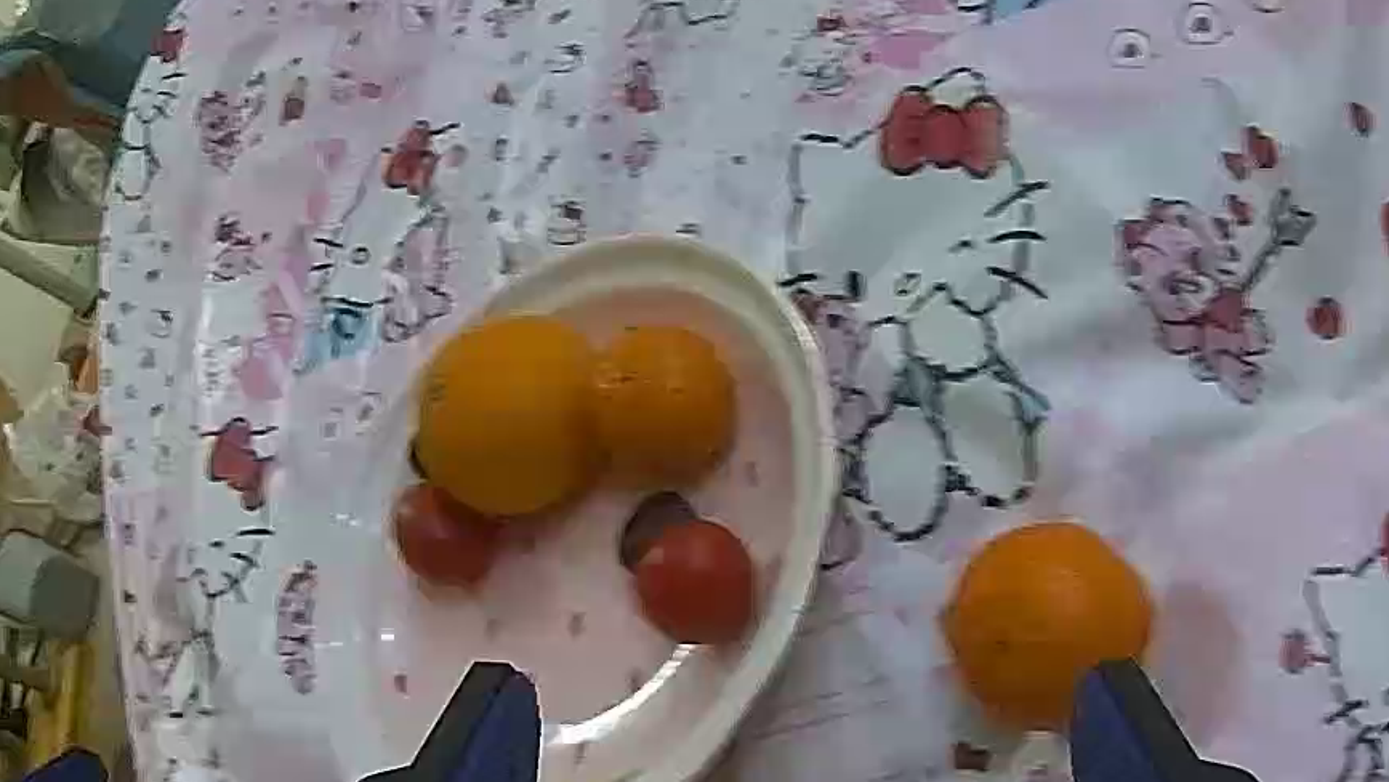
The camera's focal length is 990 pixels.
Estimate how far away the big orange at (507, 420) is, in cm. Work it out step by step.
Real size ≈ 5.9 cm
Edge pixels: (507, 318), (507, 516)
Size in pixels = 516 - 318 = 198 px
Depth = focal length * real size / size in pixels = 990 * 5.9 / 198 = 29.5 cm
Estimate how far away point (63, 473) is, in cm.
160.5
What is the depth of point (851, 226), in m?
0.281
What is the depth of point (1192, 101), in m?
0.232
